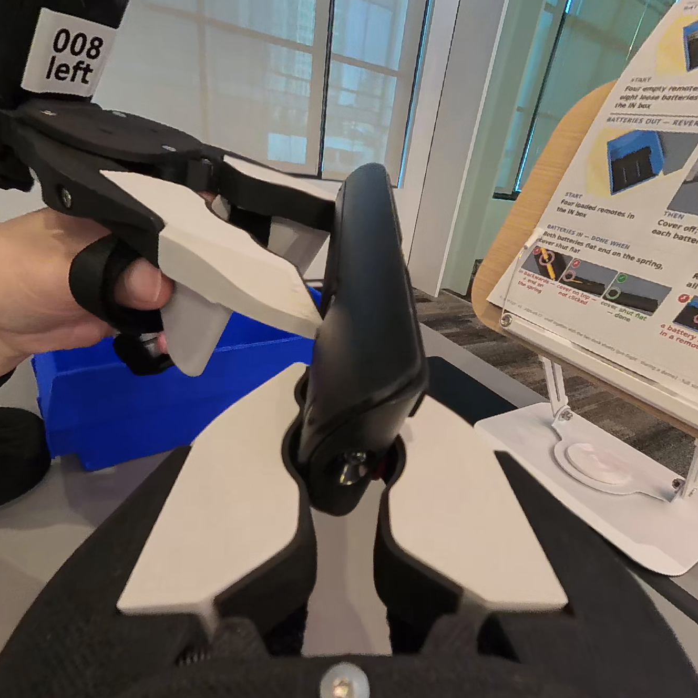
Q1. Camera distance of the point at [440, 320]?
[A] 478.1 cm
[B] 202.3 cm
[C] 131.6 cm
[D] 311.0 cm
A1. [D]

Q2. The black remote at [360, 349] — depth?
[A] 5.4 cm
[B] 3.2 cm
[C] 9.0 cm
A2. [C]

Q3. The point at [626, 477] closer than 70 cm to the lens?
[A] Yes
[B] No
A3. [A]

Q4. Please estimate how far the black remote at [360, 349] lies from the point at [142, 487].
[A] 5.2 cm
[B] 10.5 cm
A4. [A]

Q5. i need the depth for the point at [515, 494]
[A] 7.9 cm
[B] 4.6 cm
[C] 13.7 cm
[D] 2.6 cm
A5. [A]

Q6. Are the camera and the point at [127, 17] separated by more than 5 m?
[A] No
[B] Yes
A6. [A]

